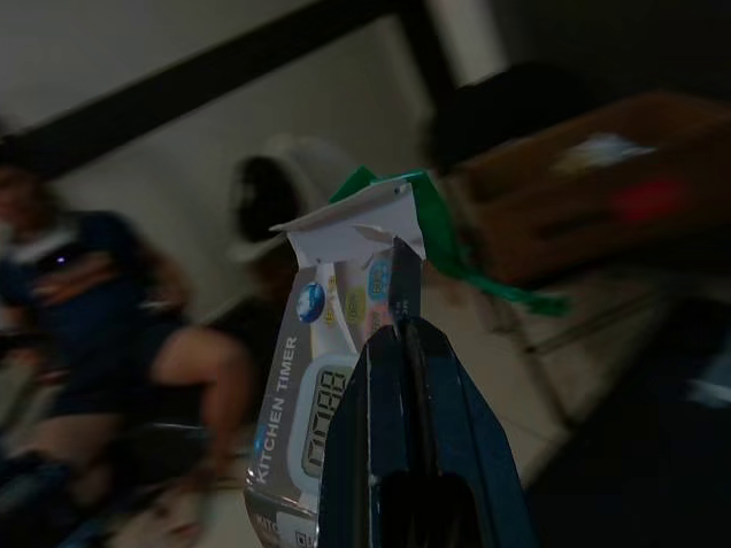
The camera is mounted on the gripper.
Question: So how far away from us is the spot at pixel (390, 201) in this picture? Give it in cm. No need to be exact.
Answer: 14 cm.

Question: For this image, determine the depth of the spot at pixel (577, 162). Give it in cm. No need to be exact.
Answer: 87 cm.

Question: Please estimate how far the spot at pixel (556, 197) lies from the spot at pixel (390, 201). Give it in cm. No need to be exact.
Answer: 77 cm.

Question: How far does the camera sit from the spot at pixel (323, 386)? Give it in cm. No need to be exact.
Answer: 14 cm.

